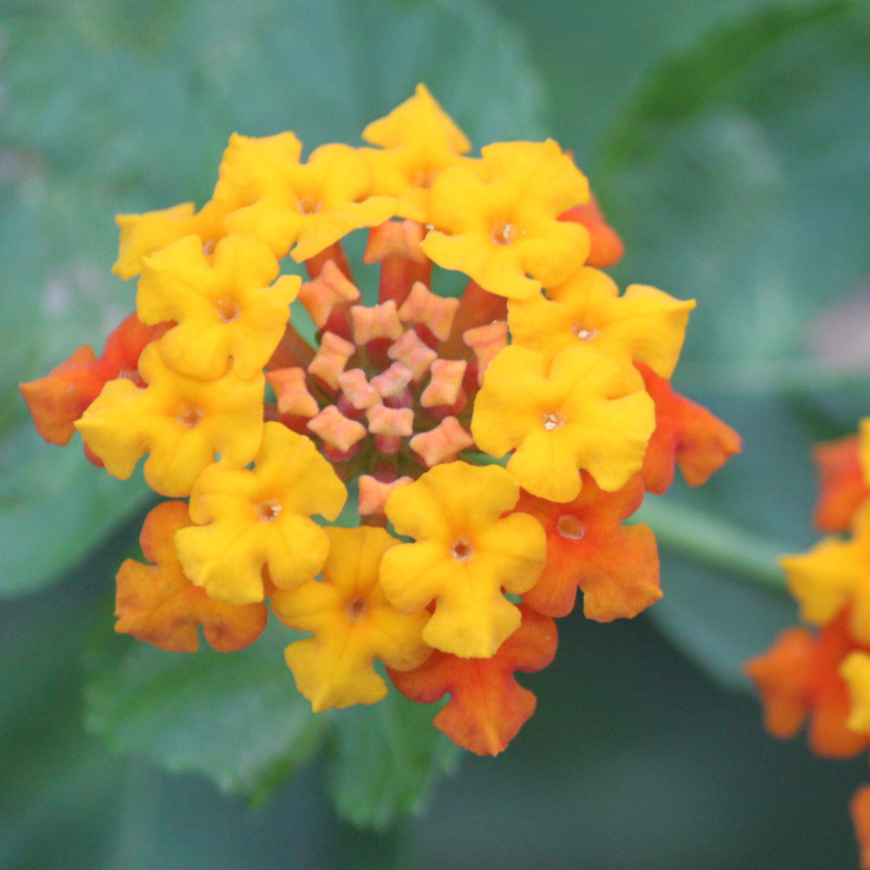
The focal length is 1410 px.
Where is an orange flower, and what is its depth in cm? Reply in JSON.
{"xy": [484, 686], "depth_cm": 7.2}
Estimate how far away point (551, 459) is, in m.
0.069
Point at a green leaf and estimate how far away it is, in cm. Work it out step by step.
Location: (207, 710)
Edge pixels: (87, 687), (322, 732)
Size in the image = √((322 − 87)² + (732 − 687)²) = 239 px
Physical size ≈ 1.6 cm
Distance = focal length × physical size / size in the image = 1410 × 1.6 / 239 = 9.4 cm
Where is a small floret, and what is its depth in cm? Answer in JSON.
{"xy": [462, 556], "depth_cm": 7.0}
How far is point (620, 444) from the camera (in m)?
0.069
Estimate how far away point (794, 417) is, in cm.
12.8
